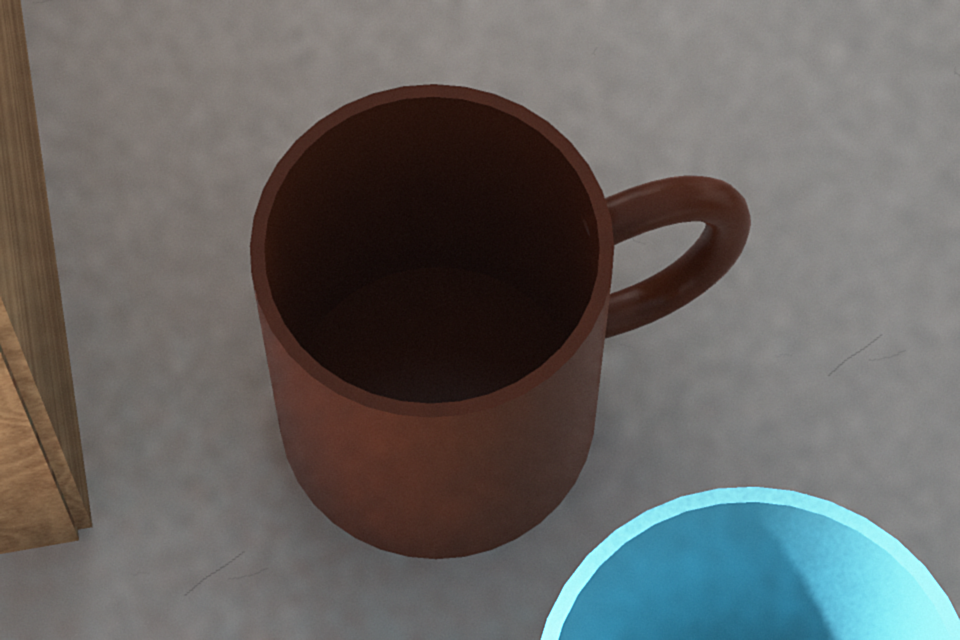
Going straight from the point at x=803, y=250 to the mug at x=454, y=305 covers 3.4 in.
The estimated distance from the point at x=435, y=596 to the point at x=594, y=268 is 3.8 in.
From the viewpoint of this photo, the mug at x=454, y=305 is 26.3 in away.
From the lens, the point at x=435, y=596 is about 25.4 in away.
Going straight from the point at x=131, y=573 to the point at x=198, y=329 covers 2.4 in.
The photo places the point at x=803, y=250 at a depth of 26.7 in.
